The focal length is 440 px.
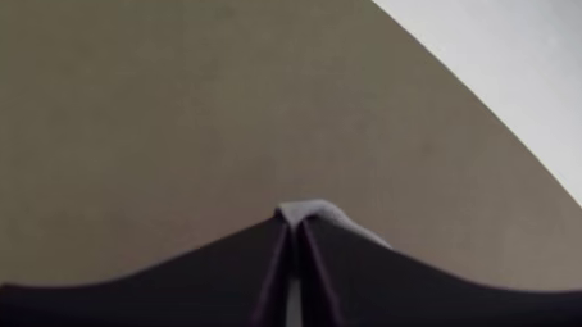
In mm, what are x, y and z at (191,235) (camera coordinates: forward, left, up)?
(182, 42, -31)

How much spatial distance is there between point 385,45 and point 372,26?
0.047 ft

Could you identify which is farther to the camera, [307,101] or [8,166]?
[307,101]

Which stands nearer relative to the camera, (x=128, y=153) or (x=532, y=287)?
(x=128, y=153)

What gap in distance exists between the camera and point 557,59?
323mm

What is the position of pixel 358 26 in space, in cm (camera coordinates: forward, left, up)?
(25.2, -4.0, 8.1)

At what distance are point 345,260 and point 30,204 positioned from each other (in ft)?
0.455

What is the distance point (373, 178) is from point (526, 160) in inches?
6.10

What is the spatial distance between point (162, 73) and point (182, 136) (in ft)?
0.100

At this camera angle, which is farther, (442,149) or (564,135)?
(564,135)

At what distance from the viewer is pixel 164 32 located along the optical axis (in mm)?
195

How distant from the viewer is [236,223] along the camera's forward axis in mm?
193

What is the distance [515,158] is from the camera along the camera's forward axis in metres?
0.300

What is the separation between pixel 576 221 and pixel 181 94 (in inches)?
13.38

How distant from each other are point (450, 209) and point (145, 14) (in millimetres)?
202

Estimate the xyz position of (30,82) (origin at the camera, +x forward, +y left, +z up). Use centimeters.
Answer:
(16.1, 11.0, 3.1)

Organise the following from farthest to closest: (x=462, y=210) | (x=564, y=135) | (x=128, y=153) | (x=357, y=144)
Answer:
1. (x=564, y=135)
2. (x=462, y=210)
3. (x=357, y=144)
4. (x=128, y=153)

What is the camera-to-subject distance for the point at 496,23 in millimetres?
323

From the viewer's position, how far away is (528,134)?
41.0 centimetres

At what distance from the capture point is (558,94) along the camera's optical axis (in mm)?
352

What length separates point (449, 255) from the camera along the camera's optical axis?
247 millimetres

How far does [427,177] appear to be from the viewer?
0.825 feet

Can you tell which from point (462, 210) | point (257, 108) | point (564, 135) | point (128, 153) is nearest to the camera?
point (128, 153)
